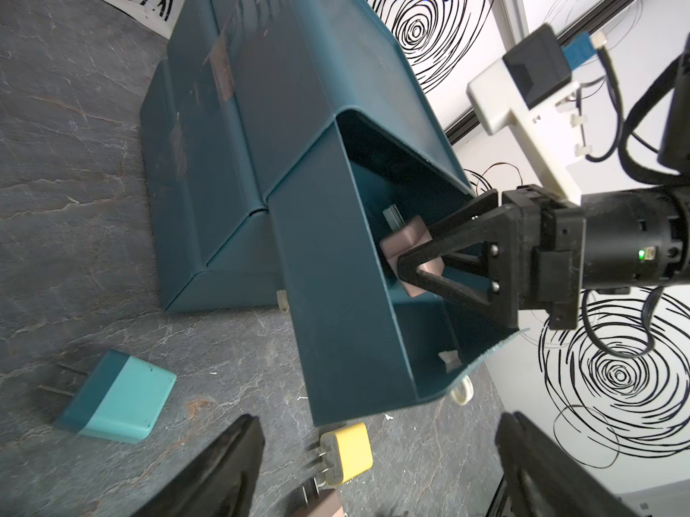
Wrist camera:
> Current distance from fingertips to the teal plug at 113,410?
17.8 centimetres
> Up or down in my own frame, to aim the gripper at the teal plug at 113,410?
down
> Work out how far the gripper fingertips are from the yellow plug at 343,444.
22.0 centimetres
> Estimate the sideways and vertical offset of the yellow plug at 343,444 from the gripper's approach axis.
left 3.4 centimetres, then down 18.6 centimetres
